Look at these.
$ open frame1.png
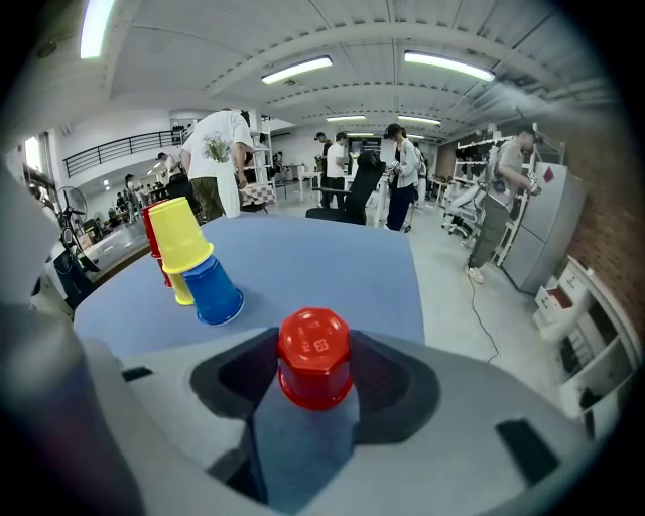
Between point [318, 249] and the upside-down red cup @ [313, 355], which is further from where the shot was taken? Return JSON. {"value": "point [318, 249]"}
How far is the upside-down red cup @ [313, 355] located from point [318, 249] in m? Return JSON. {"value_m": 0.26}
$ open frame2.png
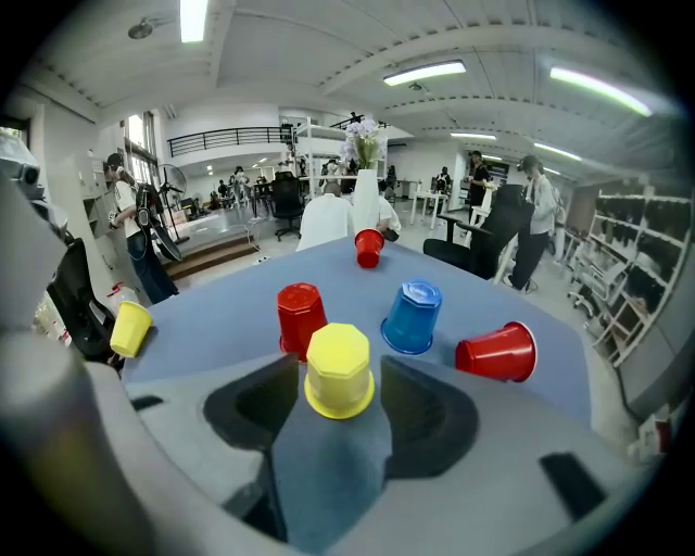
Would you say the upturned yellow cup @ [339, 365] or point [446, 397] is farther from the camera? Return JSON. {"value": "upturned yellow cup @ [339, 365]"}
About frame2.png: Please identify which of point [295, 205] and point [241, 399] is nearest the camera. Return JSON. {"value": "point [241, 399]"}
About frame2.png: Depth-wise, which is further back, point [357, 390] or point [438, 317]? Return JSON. {"value": "point [438, 317]"}
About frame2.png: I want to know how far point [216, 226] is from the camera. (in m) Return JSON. {"value_m": 3.01}
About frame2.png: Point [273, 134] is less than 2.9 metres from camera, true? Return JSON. {"value": false}
